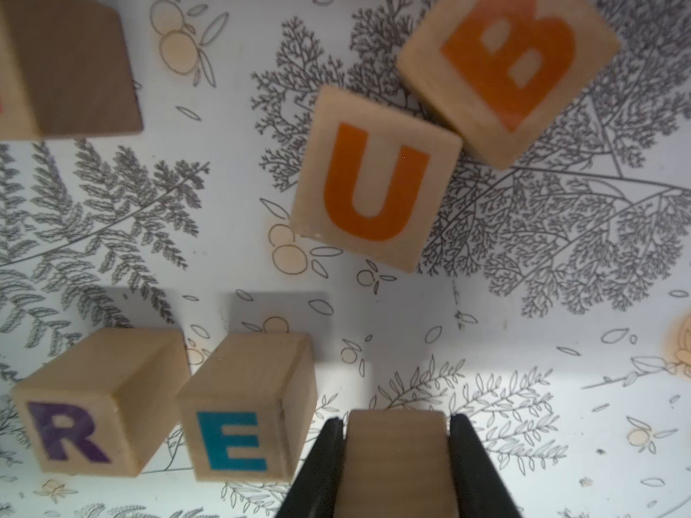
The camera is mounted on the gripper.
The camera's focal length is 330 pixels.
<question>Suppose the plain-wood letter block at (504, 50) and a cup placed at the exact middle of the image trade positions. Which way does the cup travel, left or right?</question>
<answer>Right.</answer>
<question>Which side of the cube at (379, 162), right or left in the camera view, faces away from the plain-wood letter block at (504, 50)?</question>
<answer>Left.</answer>
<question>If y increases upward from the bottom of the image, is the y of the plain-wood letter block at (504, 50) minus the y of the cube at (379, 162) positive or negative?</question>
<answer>Positive.</answer>
